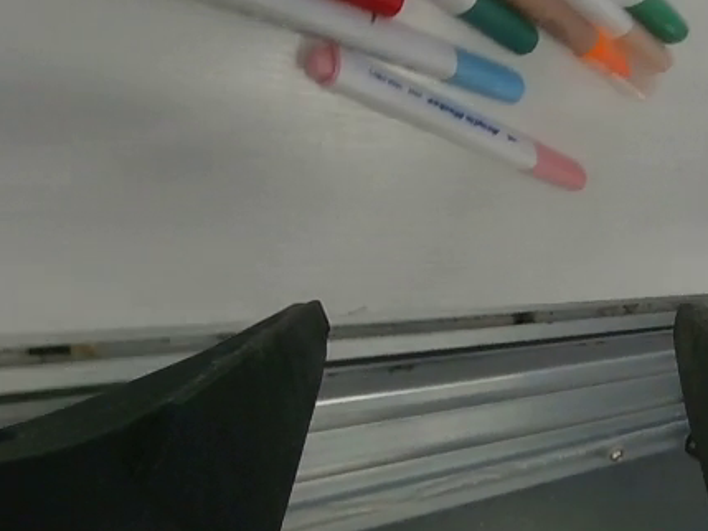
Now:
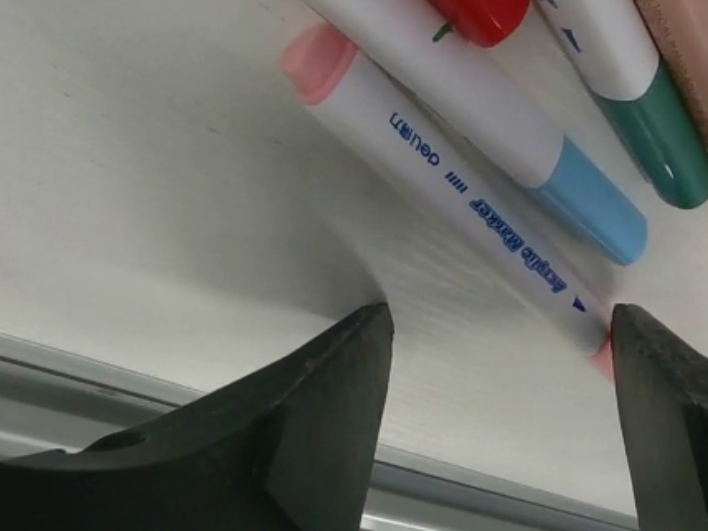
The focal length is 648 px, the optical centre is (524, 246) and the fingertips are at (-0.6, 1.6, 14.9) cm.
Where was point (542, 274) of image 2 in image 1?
[483, 127]
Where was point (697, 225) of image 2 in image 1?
[544, 60]
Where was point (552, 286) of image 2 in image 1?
[491, 132]
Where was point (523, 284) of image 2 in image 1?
[476, 138]
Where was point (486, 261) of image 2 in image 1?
[450, 133]
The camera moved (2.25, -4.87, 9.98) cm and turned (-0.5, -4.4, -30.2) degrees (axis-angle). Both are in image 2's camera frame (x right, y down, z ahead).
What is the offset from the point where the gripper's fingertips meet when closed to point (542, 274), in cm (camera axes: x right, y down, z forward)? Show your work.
Same point in image 1: (483, 127)
Lens distortion: small
Without the rotation = (483, 127) rotated by (0.5, 4.4, 30.2) degrees = (598, 130)
Disparity in y = 130 - 274 = -144 px
Pixels from centre = 130 - 246 = -116 px
Depth = (focal length * move down - pixels from centre * move ahead) / disparity = (648 * (-4.87) - (-116) * 9.98) / (-144) = (-3155.76 - (-1157.68)) / (-144) = -1998.08 / (-144) = 13.9 cm
Right of the camera = (x - centre x) * depth / focal length = (542 - 524) * 13.9 / 648 = 0.4 cm
Down from the camera = (y - centre y) * depth / focal length = (274 - 246) * 13.9 / 648 = 0.6 cm
From the fingertips = (right, down, depth) - fingertips = (0.4, 0.6, 13.9) - (-0.6, 1.6, 14.9) = (1.0, -1.0, -1.0) cm
If I closed now, would that point be between the fingertips? maybe
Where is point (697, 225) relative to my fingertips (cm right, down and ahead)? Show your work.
Same point in image 1: (544, 60)
Lens distortion: small
Without the rotation = (544, 60) rotated by (0.5, 4.4, 30.2) degrees = (686, 101)
Disparity in y = 101 - 225 = -124 px
Pixels from centre = 101 - 246 = -145 px
Depth = (focal length * move down - pixels from centre * move ahead) / disparity = (648 * (-4.87) - (-145) * 9.98) / (-124) = (-3155.76 - (-1447.1)) / (-124) = -1708.66 / (-124) = 13.8 cm
Right of the camera = (x - centre x) * depth / focal length = (697 - 524) * 13.8 / 648 = 3.7 cm
Down from the camera = (y - centre y) * depth / focal length = (225 - 246) * 13.8 / 648 = -0.4 cm
From the fingertips = (right, down, depth) - fingertips = (3.7, -0.4, 13.8) - (-0.6, 1.6, 14.9) = (4.3, -2.0, -1.1) cm
If I closed now, would that point be between the fingertips? no
